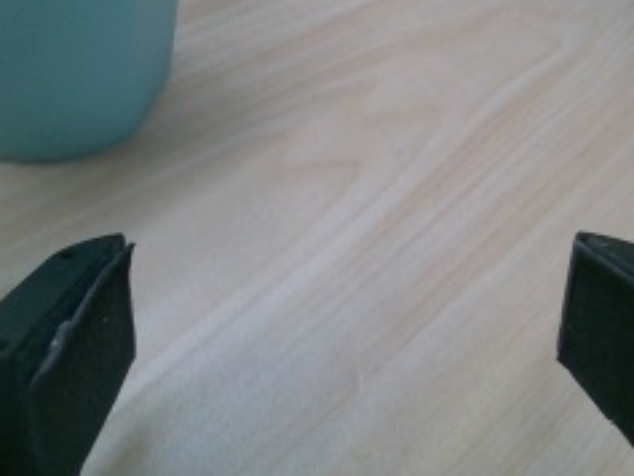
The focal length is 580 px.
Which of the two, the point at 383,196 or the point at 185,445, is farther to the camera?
the point at 383,196

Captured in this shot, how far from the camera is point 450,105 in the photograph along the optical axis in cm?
19.8

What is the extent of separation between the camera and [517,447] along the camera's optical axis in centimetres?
13.8

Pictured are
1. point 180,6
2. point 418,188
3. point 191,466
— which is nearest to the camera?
point 191,466

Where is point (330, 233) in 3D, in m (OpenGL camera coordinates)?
(0.003, 0.001, -0.160)

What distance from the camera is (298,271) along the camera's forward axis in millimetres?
151

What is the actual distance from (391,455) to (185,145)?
0.328 feet

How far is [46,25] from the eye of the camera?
4.60 inches

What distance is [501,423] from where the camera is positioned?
0.460ft

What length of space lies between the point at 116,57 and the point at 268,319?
73mm

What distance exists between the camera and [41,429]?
6.5cm

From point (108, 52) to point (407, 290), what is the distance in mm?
95

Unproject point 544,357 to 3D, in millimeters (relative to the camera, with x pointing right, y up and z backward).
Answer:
(58, -31, -152)

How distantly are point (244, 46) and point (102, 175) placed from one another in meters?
0.071

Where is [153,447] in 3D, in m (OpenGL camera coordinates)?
(-0.035, -0.044, -0.122)

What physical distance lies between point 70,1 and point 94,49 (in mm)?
15

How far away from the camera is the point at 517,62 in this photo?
218 millimetres

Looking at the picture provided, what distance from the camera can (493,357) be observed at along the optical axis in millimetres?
149

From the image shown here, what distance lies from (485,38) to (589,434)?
0.147 meters

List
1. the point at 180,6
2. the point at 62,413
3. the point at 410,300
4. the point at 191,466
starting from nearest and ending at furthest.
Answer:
the point at 62,413, the point at 191,466, the point at 410,300, the point at 180,6

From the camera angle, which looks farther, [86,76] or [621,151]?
[621,151]

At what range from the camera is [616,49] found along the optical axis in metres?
0.235

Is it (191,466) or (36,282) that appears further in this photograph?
(191,466)
